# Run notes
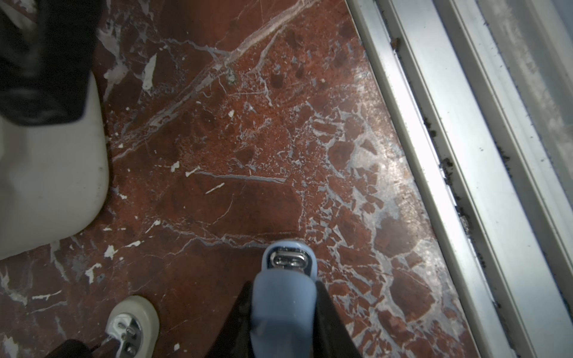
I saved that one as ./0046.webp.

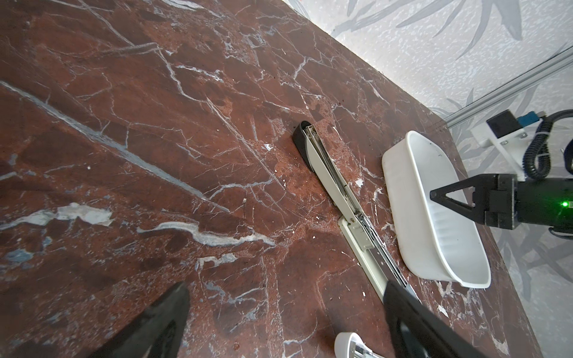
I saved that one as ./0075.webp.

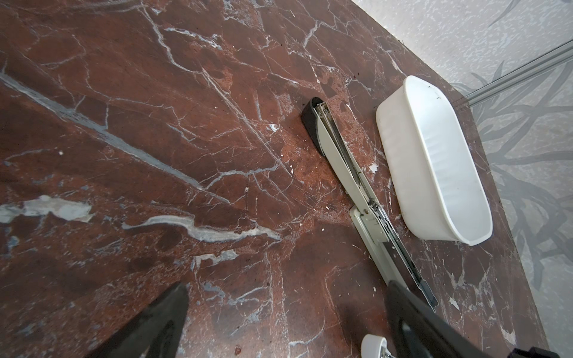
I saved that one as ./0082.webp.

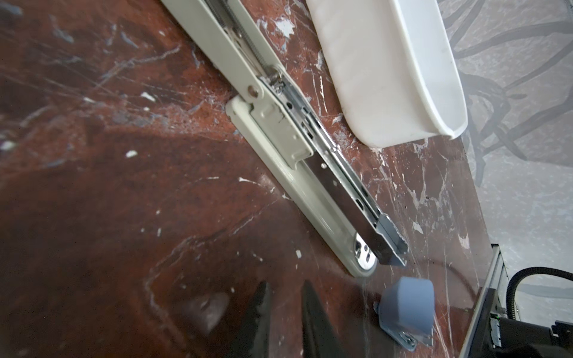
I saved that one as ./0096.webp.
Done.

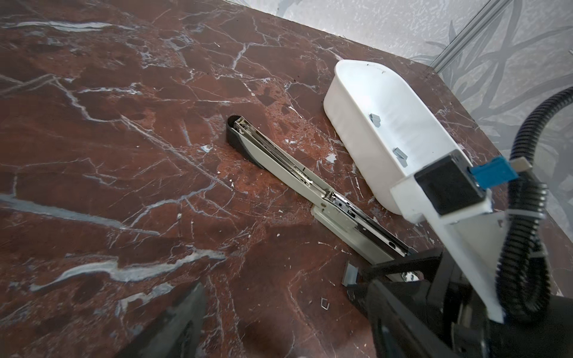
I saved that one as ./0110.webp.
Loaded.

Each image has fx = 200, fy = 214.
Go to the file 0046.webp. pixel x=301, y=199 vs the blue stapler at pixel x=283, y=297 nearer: The blue stapler at pixel x=283, y=297
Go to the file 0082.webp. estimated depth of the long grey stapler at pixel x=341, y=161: 24.3 cm
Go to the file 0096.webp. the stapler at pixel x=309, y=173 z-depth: 12.7 cm
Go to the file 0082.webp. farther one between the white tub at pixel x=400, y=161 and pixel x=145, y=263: The white tub at pixel x=400, y=161
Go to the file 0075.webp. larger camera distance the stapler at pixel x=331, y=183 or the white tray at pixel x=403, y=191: The white tray
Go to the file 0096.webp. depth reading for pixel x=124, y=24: 8.9 cm
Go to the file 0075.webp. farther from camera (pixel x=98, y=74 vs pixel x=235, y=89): Pixel x=235, y=89
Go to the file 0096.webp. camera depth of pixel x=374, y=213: 13.5 cm
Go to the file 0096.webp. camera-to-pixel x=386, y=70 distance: 13.7 cm
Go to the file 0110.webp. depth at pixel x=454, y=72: 69.3 cm
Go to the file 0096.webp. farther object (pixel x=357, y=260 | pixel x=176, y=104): Pixel x=357, y=260
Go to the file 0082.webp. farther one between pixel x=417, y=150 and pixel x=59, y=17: Pixel x=417, y=150
